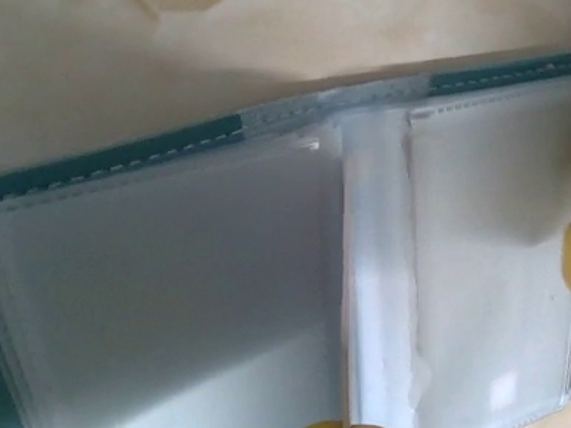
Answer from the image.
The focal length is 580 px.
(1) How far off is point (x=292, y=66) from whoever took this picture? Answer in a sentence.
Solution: That's 10.9 cm.
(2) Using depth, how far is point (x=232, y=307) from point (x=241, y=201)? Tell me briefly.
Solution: Just about 2.3 cm.
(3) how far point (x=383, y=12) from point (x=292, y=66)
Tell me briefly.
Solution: Close to 2.1 cm.
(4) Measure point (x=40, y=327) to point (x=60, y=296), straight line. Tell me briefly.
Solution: Roughly 0.7 cm in a straight line.
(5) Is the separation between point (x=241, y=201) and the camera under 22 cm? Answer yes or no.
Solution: Yes.
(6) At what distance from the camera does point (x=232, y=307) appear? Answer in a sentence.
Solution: It's roughly 11.9 cm from the lens.
